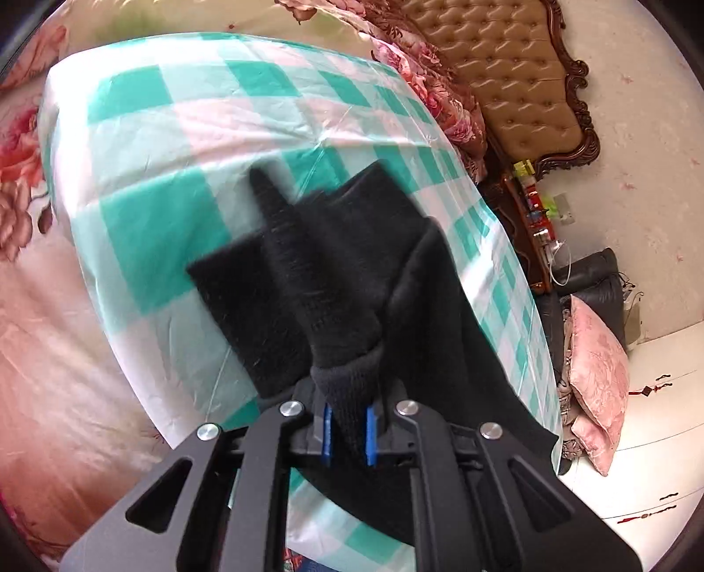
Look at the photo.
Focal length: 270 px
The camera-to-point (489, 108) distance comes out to 100.7 cm.
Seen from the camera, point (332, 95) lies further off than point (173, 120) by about 11.0 cm.
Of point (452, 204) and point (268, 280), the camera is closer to point (268, 280).
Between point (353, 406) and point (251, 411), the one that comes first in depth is point (353, 406).
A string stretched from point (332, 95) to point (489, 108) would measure 129.2 cm.
